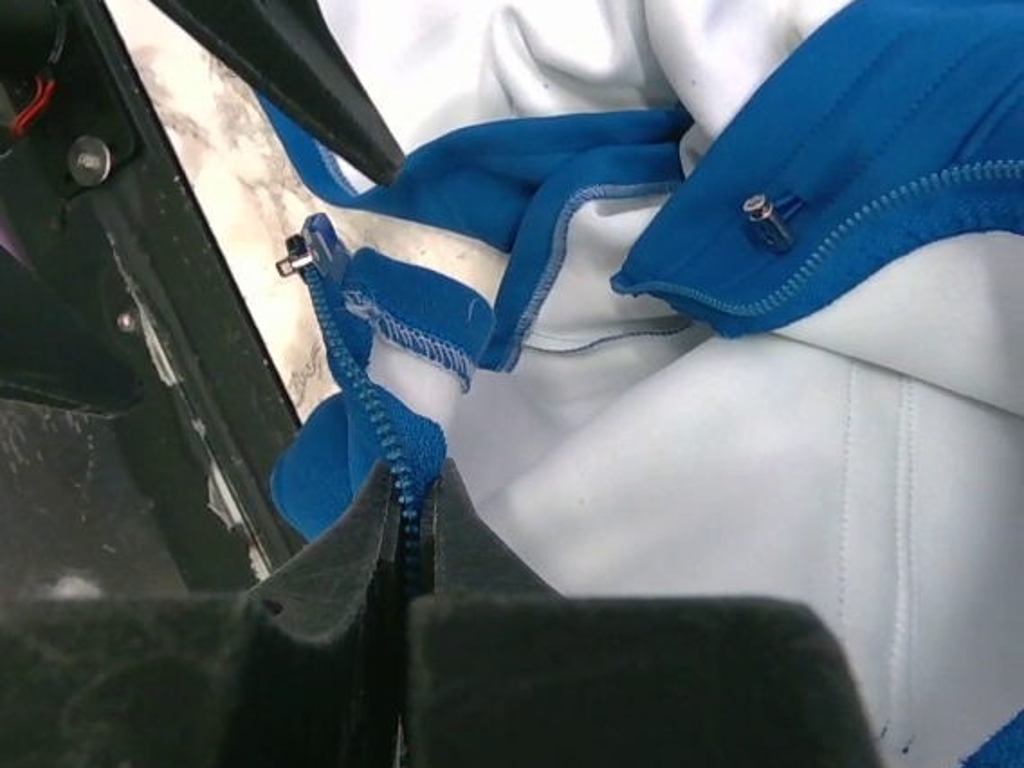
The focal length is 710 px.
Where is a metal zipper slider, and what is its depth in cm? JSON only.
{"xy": [761, 213], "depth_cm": 25.0}
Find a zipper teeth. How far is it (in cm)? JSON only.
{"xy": [361, 384], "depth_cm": 12.6}
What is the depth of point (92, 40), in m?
0.42
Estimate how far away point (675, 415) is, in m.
0.22
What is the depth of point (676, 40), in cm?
27.0
